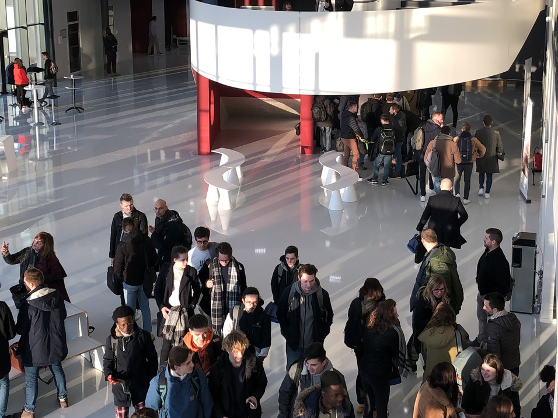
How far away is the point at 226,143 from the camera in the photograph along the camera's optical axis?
2075 cm

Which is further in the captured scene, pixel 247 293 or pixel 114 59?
pixel 114 59

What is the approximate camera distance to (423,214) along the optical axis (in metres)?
11.3

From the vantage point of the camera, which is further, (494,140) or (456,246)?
(494,140)

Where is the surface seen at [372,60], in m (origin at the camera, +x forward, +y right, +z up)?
(16.35, 1.65, 2.63)

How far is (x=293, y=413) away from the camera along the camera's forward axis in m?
6.53

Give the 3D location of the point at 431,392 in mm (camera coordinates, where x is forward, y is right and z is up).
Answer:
(6427, 1067, -1286)

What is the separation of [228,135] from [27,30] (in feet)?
33.6

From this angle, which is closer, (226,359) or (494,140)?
(226,359)

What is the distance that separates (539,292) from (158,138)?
12049mm

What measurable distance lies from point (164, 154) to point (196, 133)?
2104 mm

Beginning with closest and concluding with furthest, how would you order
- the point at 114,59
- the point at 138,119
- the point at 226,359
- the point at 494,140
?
the point at 226,359 → the point at 494,140 → the point at 138,119 → the point at 114,59

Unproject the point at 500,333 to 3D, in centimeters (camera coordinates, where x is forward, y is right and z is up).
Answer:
(760, 183, -103)

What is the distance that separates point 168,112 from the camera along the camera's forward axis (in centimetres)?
2435

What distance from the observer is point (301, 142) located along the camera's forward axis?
19.5m

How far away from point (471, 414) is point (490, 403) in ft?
2.83

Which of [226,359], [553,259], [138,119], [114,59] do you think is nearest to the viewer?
[226,359]

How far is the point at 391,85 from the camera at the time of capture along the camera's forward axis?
16.5m

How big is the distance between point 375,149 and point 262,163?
266 centimetres

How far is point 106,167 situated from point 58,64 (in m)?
13.0

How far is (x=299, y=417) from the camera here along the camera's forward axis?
241 inches

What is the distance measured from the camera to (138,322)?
10.3 metres

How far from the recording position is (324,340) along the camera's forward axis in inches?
362
